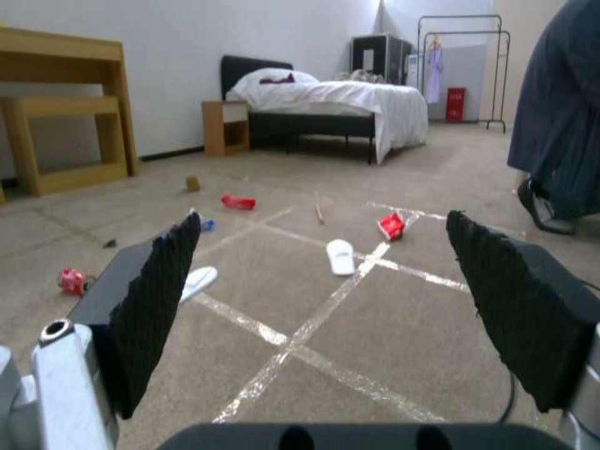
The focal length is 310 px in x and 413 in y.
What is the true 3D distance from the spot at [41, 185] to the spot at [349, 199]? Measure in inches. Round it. ~80 in
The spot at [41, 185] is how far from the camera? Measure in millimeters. ~2025 mm
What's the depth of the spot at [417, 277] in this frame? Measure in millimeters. ~1066 mm
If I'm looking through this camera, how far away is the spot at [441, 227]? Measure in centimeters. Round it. ~146 cm
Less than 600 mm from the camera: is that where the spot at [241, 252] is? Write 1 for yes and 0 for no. 0
